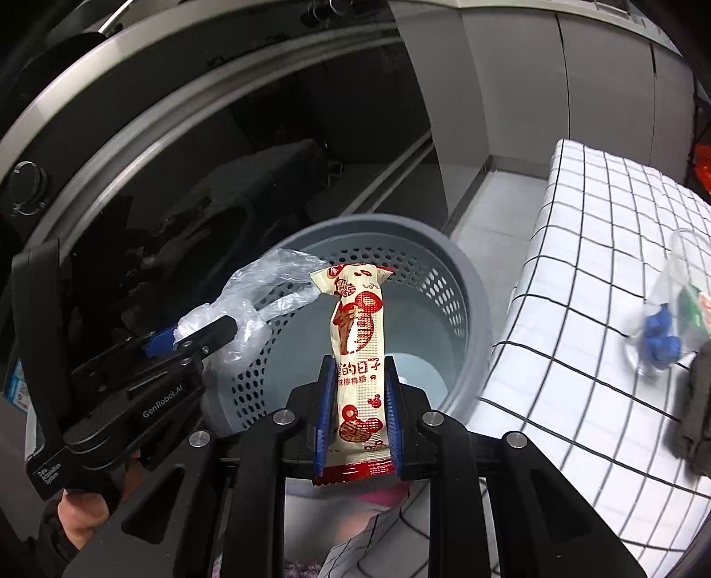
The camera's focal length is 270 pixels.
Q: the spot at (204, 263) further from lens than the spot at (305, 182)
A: No
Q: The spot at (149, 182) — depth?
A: 20.3cm
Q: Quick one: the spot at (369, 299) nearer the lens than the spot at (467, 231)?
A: Yes
